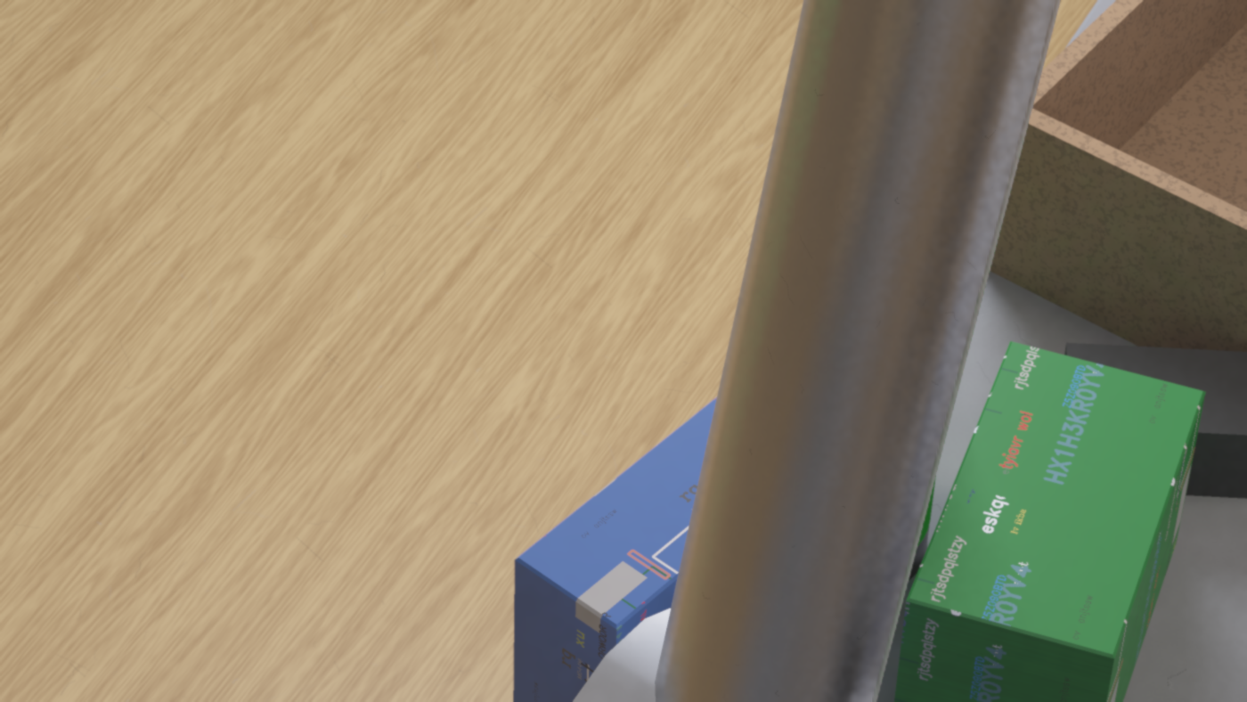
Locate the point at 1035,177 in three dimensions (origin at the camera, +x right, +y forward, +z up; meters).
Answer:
(0.145, 1.311, 0.061)

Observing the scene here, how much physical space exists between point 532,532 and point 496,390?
11.9 centimetres

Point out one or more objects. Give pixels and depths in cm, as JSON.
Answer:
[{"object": "box", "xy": [1051, 536], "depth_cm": 116.0}]

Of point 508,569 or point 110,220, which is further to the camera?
point 110,220

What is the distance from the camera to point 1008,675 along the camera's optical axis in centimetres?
114.7

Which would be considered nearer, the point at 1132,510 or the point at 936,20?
the point at 936,20

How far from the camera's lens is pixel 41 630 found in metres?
2.122

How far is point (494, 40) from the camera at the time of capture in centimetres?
250.5

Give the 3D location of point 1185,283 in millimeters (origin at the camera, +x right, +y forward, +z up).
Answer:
(195, 1295, 23)

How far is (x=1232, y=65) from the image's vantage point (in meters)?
1.436

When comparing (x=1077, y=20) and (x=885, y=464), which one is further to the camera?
(x=1077, y=20)

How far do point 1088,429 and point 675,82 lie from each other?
1.307 m

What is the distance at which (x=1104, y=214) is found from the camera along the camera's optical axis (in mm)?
1300

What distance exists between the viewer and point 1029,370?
121.2cm

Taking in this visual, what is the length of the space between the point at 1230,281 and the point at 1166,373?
40 mm

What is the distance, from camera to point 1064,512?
3.830 ft

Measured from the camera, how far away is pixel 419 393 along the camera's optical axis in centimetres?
226.6

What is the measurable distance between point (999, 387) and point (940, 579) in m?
0.088
